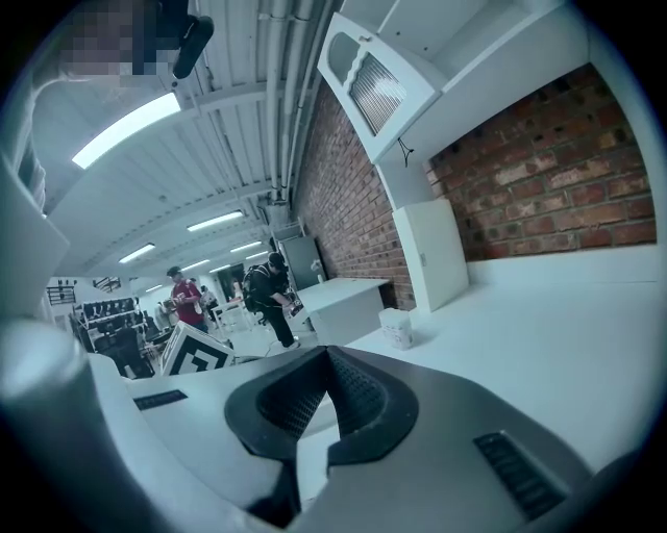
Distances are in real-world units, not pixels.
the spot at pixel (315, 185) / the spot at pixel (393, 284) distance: 1.5m
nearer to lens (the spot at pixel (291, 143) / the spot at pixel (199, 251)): The spot at pixel (291, 143)
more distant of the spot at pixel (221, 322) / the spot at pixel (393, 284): The spot at pixel (221, 322)
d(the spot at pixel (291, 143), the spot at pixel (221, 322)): 4.1m
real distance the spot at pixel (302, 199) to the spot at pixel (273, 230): 0.8m
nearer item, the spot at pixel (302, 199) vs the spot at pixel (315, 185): The spot at pixel (315, 185)
